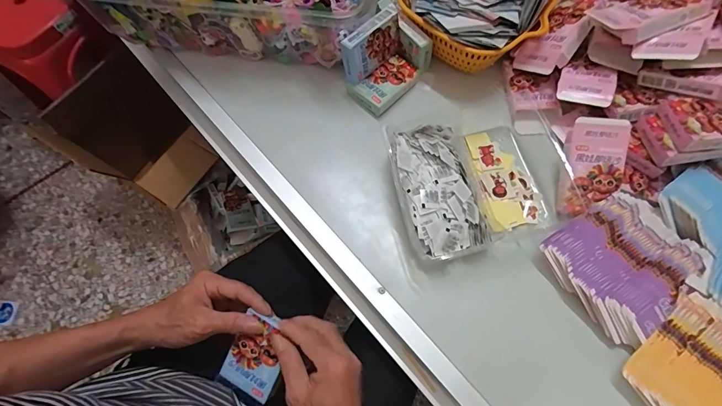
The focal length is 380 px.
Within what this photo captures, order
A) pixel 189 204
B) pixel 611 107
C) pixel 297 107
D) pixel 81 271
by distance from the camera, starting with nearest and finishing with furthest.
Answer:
pixel 611 107 → pixel 297 107 → pixel 189 204 → pixel 81 271

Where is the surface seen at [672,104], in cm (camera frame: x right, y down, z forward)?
(37.7, -11.9, 46.4)

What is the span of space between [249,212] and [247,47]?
1.546ft

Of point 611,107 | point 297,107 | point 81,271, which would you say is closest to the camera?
point 611,107

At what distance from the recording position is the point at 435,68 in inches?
23.39

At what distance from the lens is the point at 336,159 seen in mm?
550

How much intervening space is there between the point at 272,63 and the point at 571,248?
497 millimetres

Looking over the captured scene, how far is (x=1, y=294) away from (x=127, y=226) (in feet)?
1.283

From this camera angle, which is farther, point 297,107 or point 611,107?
point 297,107

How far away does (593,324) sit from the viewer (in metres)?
0.444

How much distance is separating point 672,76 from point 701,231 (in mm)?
191

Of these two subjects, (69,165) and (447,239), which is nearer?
(447,239)

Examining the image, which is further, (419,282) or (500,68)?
(500,68)

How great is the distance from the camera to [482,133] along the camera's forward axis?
0.554m

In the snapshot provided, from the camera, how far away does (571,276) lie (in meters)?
0.440

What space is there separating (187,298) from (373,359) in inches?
10.93

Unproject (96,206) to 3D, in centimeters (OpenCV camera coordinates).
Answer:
(-84.9, 1.0, 123.3)

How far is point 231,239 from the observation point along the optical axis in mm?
960

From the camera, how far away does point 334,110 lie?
1.886ft

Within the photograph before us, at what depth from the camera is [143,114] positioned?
3.412ft

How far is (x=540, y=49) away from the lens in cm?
54.0

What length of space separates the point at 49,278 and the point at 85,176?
1.092ft

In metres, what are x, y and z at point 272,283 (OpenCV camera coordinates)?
(-0.135, 0.123, 0.583)
